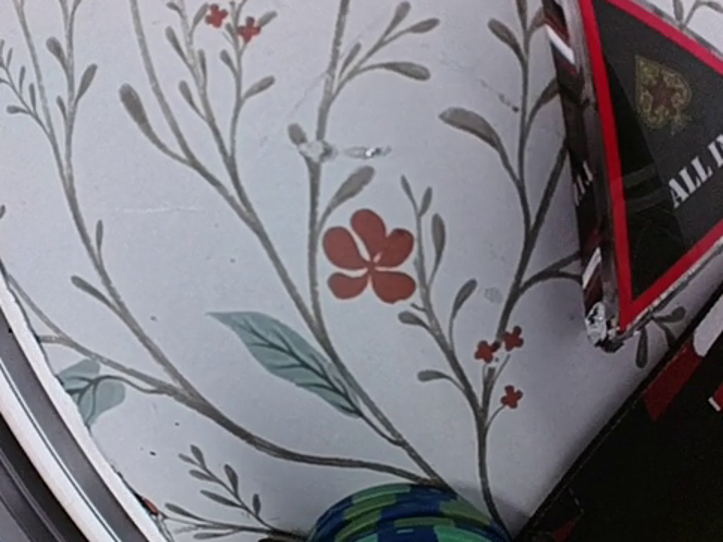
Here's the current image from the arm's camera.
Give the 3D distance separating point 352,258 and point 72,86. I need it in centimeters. They're about 6.1 centimeters apart.
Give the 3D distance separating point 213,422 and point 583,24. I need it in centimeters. They're about 9.3 centimeters apart.
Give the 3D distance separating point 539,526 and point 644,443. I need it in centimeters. They're about 2.7 centimeters apart.
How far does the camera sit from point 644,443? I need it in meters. I'd say 0.087 meters.
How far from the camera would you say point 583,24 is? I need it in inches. Roughly 2.7 inches from the viewpoint.
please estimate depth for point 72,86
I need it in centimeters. Roughly 8.0 centimeters.
